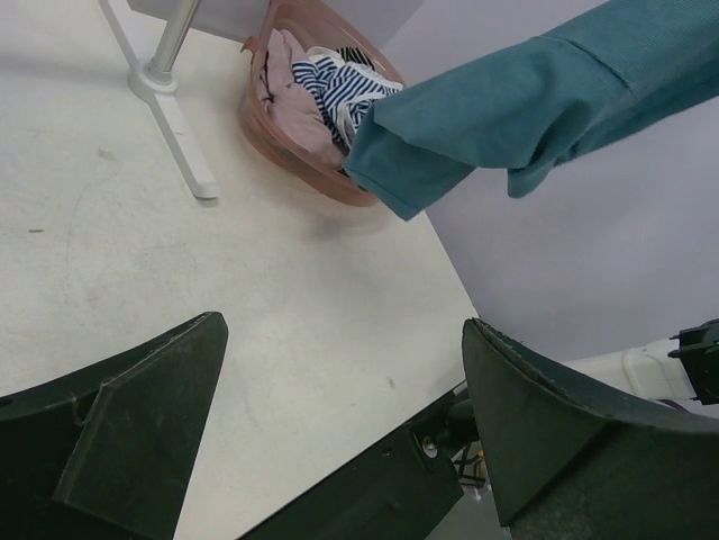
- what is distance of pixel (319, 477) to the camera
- ~51.0 cm
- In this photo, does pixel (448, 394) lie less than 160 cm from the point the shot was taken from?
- yep
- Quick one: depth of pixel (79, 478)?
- ~7.4 cm
